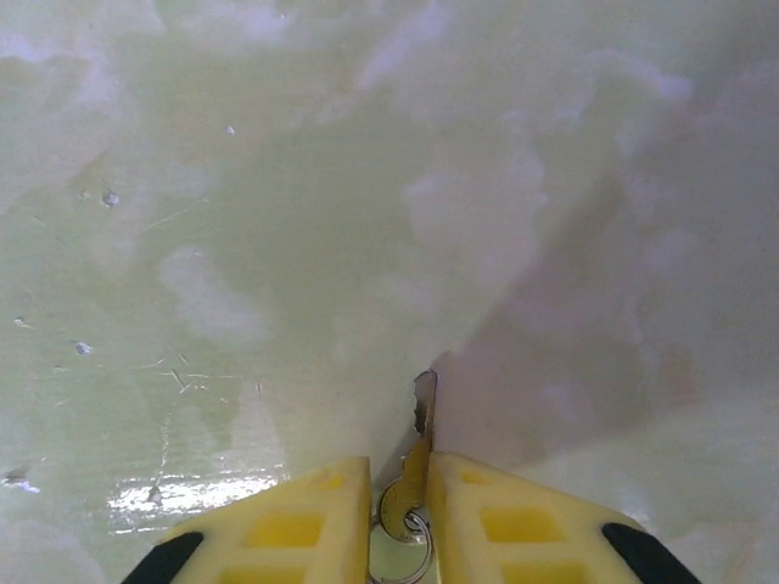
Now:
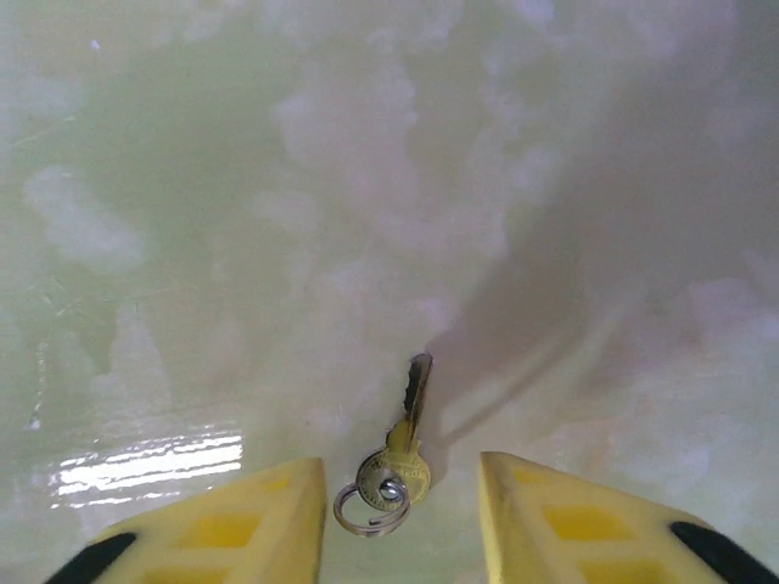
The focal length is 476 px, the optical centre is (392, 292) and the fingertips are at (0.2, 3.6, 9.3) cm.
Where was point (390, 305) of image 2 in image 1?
[513, 391]
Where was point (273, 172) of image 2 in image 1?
[398, 252]
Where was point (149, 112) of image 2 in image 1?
[278, 194]
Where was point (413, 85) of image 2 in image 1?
[543, 167]
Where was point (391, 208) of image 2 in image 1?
[517, 290]
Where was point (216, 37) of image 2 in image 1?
[346, 120]
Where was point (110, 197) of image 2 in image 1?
[237, 276]
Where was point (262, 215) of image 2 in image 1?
[385, 296]
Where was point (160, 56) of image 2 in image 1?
[291, 140]
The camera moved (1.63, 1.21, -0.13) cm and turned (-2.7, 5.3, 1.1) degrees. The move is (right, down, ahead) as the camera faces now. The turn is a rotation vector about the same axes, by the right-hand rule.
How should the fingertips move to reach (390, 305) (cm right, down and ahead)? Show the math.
Same point in image 1: (513, 391)
Lens distortion: small
With the camera's turn undone = (513, 391) rotated by (2.7, -5.3, -1.1) degrees = (468, 364)
Disparity in x = 468 - 390 = 78 px
Pixels from centre = 468 - 392 = 76 px
Depth = (focal length · move right - pixels from centre · move ahead) / disparity = (476 · 1.63 - 76 · (-0.13)) / 78 = (775.88 - (-9.88)) / 78 = 785.76 / 78 = 10.1 cm
Right of the camera = (x - centre x) · depth / focal length = (390 - 392) · 10.1 / 476 = 0.0 cm
Down from the camera = (y - centre y) · depth / focal length = (305 - 292) · 10.1 / 476 = 0.3 cm
From the fingertips = (right, down, depth) - fingertips = (0.0, 0.3, 10.1) - (0.2, 3.6, 9.3) = (-0.2, -3.3, 0.8) cm
Would the fingertips close on that exact spot? no
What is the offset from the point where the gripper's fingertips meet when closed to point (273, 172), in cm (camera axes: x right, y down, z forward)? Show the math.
Same point in image 1: (398, 252)
Lens distortion: small
With the camera's turn undone = (398, 252) rotated by (2.7, -5.3, -1.1) degrees = (353, 229)
Disparity in x = 353 - 273 = 80 px
Pixels from centre = 353 - 392 = -39 px
Depth = (focal length · move right - pixels from centre · move ahead) / disparity = (476 · 1.63 - (-39) · (-0.13)) / 80 = (775.88 - 5.07) / 80 = 770.81 / 80 = 9.6 cm
Right of the camera = (x - centre x) · depth / focal length = (273 - 392) · 9.6 / 476 = -2.4 cm
Down from the camera = (y - centre y) · depth / focal length = (172 - 292) · 9.6 / 476 = -2.4 cm
From the fingertips = (right, down, depth) - fingertips = (-2.4, -2.4, 9.6) - (0.2, 3.6, 9.3) = (-2.6, -6.0, 0.3) cm
Would the fingertips close on that exact spot? no
